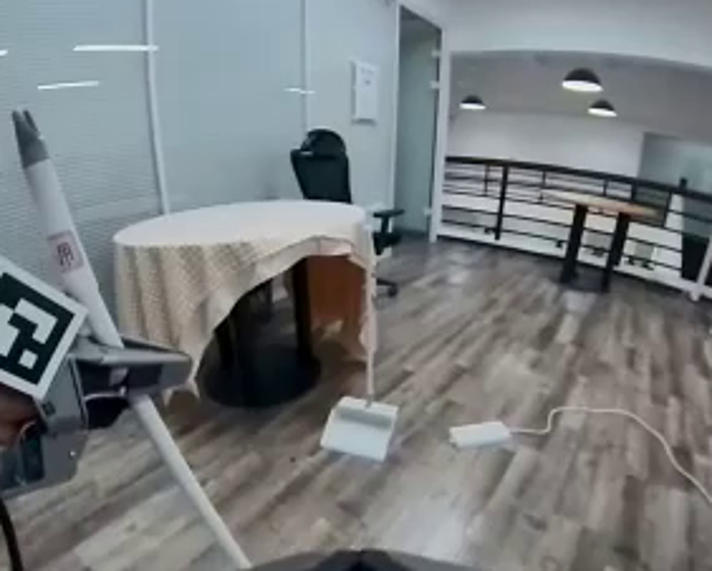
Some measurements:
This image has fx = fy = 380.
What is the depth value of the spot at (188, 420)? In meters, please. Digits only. 1.42
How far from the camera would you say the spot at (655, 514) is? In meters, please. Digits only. 0.90
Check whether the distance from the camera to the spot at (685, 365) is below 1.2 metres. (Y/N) N
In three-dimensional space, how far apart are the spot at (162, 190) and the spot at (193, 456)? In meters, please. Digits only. 1.35
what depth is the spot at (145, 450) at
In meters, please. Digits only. 1.24
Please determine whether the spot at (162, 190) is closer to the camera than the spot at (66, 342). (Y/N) N
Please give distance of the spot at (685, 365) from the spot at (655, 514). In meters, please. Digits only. 1.38
